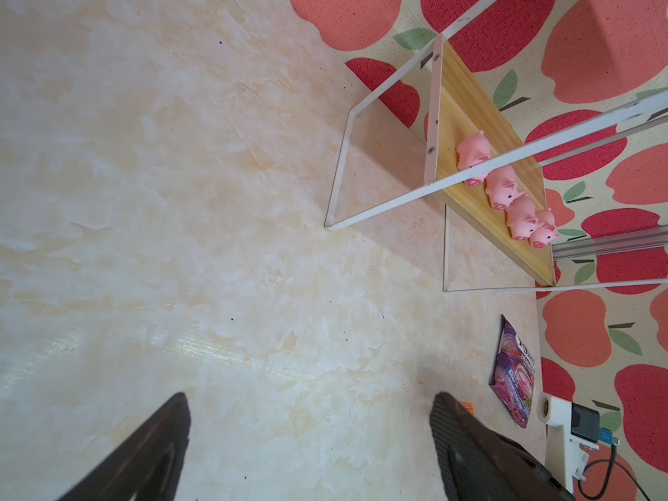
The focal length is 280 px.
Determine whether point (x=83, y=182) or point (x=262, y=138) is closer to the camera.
Point (x=83, y=182).
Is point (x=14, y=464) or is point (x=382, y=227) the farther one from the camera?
Point (x=382, y=227).
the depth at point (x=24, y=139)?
20.1 cm.
